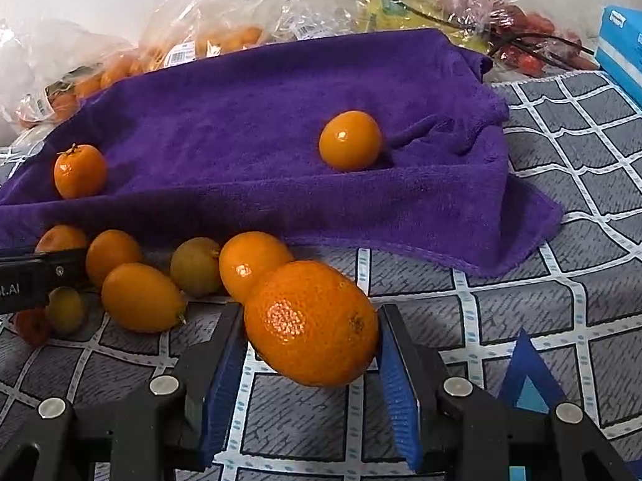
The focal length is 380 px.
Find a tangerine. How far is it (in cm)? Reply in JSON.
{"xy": [311, 332], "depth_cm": 10.0}
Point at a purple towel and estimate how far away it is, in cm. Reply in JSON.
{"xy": [242, 142], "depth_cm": 26.3}
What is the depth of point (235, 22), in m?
0.387
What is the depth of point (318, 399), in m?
0.126
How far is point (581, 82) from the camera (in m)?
0.233
